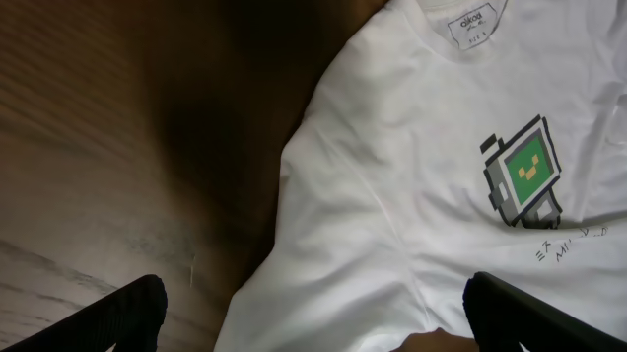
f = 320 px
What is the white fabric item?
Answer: It is a white shirt with a pixel-art graphic on it.
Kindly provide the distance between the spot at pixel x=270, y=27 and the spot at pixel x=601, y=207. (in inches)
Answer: About 17.8 in.
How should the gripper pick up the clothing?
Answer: Pinch a raised fold of the fabric gently and lift slowly so it doesn't snag or stretch.
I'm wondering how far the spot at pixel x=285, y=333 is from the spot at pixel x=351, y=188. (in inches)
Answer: About 4.8 in.
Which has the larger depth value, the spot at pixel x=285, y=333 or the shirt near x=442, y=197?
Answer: The shirt near x=442, y=197.
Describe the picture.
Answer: A white shirt with a pixel-style green-screened design lies rumpled on a dark wooden surface, with two dark gripper fingers at the bottom edge.
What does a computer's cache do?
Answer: It keeps frequently used data close at hand so it can be accessed faster.
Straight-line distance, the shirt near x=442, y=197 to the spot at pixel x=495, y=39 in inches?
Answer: About 6.6 in.
